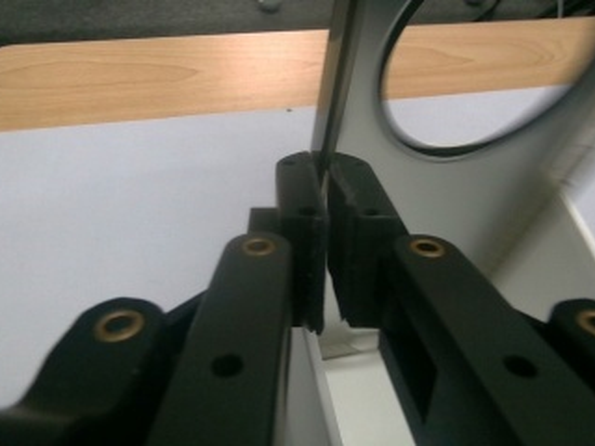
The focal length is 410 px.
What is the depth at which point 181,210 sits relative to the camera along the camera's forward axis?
0.711 ft

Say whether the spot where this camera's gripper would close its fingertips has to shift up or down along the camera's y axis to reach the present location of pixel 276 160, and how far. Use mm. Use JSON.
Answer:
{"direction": "up", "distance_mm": 33}

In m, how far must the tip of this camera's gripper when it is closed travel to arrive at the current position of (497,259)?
0.096

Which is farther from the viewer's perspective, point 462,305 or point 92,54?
point 92,54

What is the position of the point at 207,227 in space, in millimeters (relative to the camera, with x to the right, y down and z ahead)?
(-48, 2, 214)

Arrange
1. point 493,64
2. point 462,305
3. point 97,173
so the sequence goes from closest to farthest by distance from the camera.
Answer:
point 462,305
point 97,173
point 493,64

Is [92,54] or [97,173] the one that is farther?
[92,54]

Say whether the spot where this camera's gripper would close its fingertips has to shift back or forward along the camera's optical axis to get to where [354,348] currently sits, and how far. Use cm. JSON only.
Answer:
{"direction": "forward", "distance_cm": 8.5}

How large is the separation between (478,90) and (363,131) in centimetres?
25.3

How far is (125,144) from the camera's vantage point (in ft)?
0.763

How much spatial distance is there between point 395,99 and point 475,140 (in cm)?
6.0

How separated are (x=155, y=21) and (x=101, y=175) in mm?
1172

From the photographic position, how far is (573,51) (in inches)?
14.43

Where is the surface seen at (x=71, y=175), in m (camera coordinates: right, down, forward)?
(-0.123, -0.026, 0.218)

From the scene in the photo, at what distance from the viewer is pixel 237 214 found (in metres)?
0.221

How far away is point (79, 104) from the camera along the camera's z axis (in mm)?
267

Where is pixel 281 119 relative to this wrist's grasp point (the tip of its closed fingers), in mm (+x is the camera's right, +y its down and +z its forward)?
(-13, -61, 148)

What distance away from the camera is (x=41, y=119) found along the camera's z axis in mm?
258

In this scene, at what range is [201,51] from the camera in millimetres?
304

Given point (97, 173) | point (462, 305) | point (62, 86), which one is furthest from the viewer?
point (62, 86)

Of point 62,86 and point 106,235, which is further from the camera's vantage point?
point 62,86

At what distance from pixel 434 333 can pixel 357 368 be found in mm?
137

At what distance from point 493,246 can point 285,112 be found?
15.4 cm

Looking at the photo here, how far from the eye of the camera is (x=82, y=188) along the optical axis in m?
0.215

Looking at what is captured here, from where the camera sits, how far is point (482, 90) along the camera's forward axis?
0.326m

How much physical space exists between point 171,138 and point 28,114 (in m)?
0.104

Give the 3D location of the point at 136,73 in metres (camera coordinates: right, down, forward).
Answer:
(-0.115, -0.107, 0.286)
